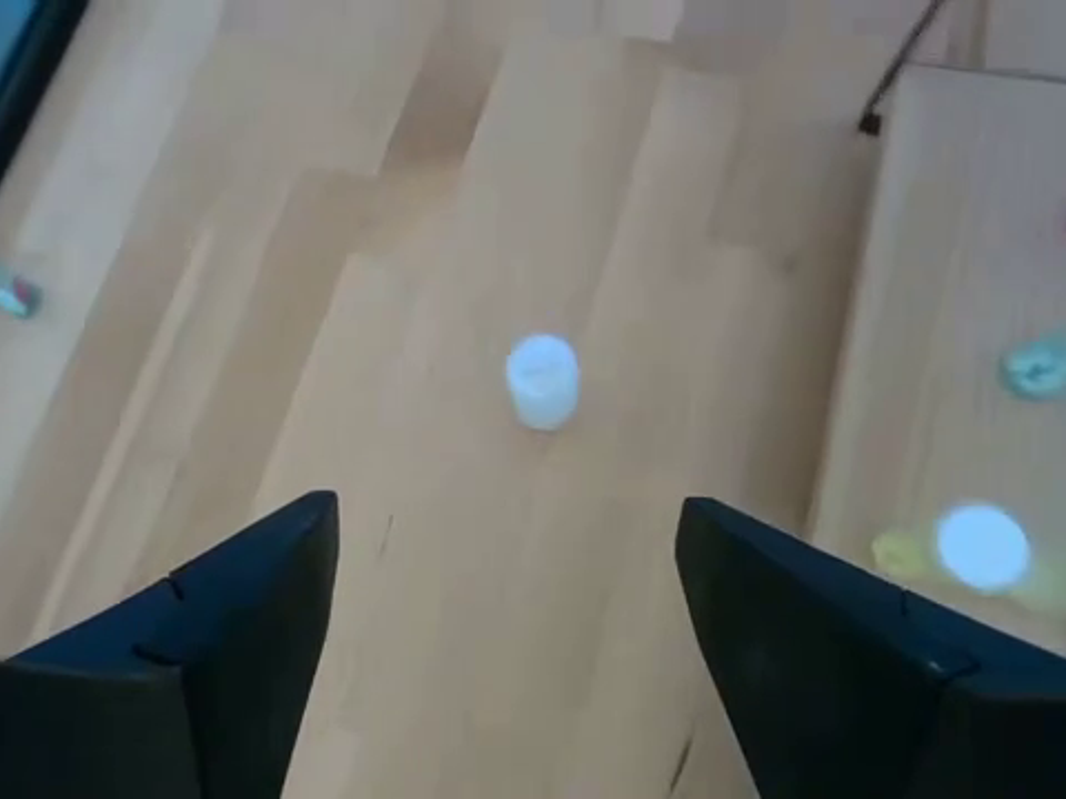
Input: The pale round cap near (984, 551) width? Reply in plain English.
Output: roughly 2.8 centimeters
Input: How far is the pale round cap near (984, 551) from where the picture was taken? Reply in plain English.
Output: Maybe 23.2 centimeters.
